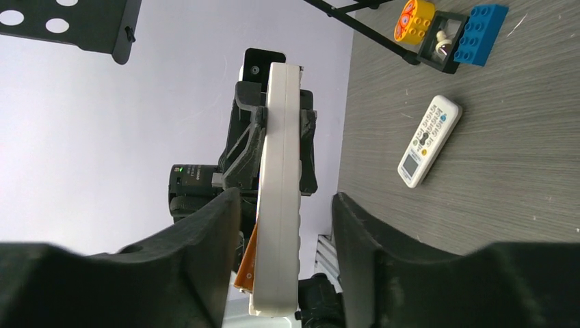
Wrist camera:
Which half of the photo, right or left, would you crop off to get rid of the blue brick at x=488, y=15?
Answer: Right.
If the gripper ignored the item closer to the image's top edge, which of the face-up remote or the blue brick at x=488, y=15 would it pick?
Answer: The face-up remote.
